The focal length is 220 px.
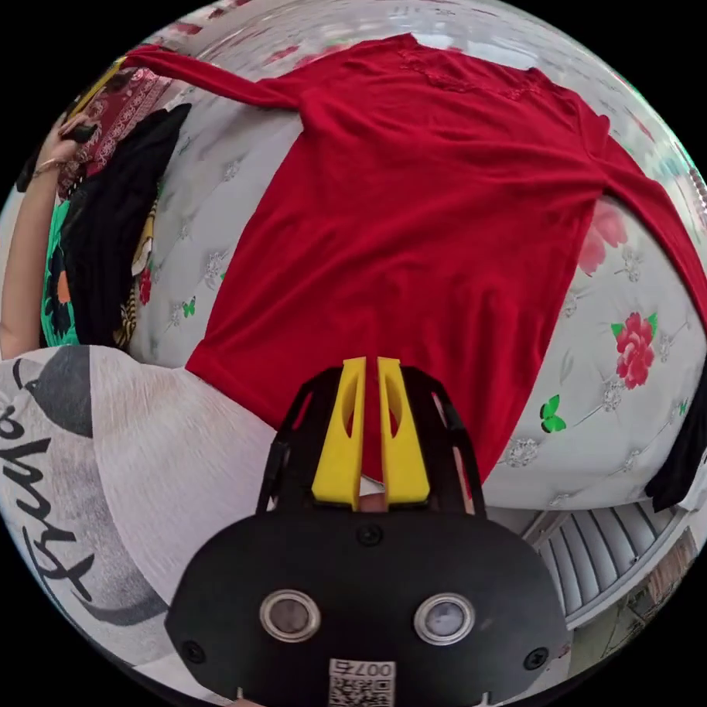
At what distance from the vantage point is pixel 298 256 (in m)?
0.242

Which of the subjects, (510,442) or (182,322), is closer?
(510,442)

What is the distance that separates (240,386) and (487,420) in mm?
331

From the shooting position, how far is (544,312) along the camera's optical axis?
0.172 meters

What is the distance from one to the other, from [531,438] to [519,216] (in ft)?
0.821

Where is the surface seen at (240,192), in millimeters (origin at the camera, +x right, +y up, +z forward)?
(-180, 256, 264)

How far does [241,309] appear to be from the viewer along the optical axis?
27.7 centimetres

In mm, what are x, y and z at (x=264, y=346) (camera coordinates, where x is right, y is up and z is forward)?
(-121, 11, 279)

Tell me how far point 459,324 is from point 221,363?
0.335 m

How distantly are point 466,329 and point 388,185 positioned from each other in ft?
0.585

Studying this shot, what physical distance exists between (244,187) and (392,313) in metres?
0.308

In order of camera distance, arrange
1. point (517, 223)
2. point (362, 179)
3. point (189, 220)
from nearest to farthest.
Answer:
point (517, 223) → point (362, 179) → point (189, 220)

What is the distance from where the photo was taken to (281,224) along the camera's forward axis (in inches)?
9.54

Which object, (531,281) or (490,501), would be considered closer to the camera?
(531,281)

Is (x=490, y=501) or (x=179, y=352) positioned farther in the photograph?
(x=179, y=352)

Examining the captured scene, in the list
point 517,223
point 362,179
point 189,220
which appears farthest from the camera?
point 189,220

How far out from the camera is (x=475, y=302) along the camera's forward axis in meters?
0.193

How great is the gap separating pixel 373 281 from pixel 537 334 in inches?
7.25

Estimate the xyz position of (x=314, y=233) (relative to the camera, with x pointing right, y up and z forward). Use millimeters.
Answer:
(-46, 141, 233)

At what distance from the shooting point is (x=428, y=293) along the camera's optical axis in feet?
0.683

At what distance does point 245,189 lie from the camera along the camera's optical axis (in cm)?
26.0

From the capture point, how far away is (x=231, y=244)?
0.282m

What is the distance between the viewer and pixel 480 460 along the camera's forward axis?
20.3 centimetres
